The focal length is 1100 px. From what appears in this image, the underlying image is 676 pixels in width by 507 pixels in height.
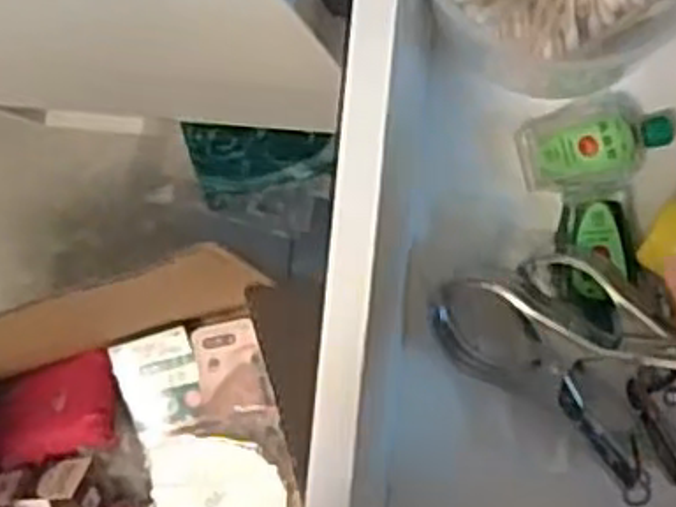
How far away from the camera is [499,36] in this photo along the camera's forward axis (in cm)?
42.1

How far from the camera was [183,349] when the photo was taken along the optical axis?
3.289ft

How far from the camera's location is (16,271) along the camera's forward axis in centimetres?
114.5

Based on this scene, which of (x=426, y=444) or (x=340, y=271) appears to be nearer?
(x=340, y=271)

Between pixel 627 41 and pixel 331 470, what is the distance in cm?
20.5

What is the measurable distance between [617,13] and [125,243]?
79.9 centimetres

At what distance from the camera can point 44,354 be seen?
927 mm

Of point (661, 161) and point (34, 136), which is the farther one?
point (34, 136)

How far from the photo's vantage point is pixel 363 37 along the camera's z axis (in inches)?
14.32

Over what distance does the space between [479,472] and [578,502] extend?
1.72 inches

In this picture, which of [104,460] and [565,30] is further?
[104,460]

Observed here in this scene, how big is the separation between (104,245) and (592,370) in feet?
2.519

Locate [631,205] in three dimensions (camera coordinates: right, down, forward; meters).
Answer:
(0.126, -0.021, 0.468)

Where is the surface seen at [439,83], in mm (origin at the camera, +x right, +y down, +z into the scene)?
(43, -72, 468)

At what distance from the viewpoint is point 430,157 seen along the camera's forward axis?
0.470m

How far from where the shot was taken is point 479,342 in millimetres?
463

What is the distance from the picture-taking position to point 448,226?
470 millimetres

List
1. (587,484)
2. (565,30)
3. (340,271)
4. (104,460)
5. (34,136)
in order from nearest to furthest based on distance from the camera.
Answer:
(340,271) → (565,30) → (587,484) → (104,460) → (34,136)

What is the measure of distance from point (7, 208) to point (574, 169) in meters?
0.835

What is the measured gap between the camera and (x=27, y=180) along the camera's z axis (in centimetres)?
117.4

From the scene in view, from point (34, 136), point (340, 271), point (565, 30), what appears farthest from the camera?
point (34, 136)

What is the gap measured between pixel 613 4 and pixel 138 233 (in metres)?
0.785

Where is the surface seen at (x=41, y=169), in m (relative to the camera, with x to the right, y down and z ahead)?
(-0.307, -0.087, 1.177)
